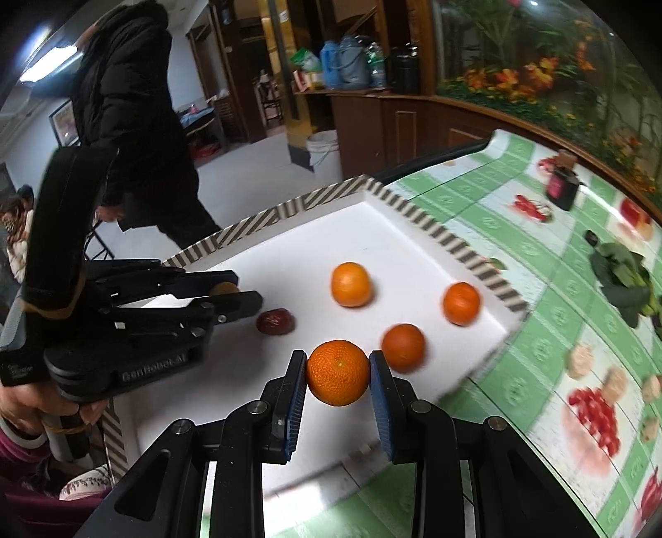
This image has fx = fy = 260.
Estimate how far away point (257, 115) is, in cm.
285.4
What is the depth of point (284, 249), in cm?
25.6
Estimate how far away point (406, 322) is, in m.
0.191
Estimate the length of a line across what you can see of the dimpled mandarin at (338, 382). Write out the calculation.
True span ~ 3.1 cm
Endpoints: (338, 339), (338, 407)
Span in pixels = 407 - 339 = 68 px
